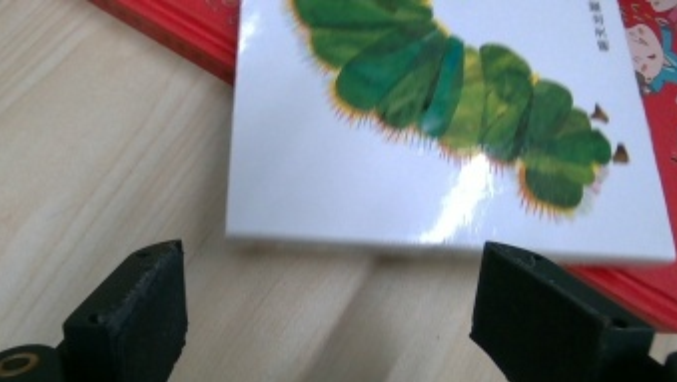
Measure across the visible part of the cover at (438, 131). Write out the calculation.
Physical size ≈ 12.5 cm
Endpoints: (234, 131), (648, 131)
Size in pixels = 648 - 234 = 414 px
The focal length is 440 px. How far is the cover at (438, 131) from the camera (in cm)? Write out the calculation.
Depth = focal length × physical size / size in pixels = 440 × 12.5 / 414 = 13.3 cm
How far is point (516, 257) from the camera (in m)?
0.08
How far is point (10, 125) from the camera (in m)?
0.14
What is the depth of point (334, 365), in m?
0.13
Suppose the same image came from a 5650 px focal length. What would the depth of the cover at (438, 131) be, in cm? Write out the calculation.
Depth = focal length × physical size / size in pixels = 5650 × 12.5 / 414 = 170.6 cm
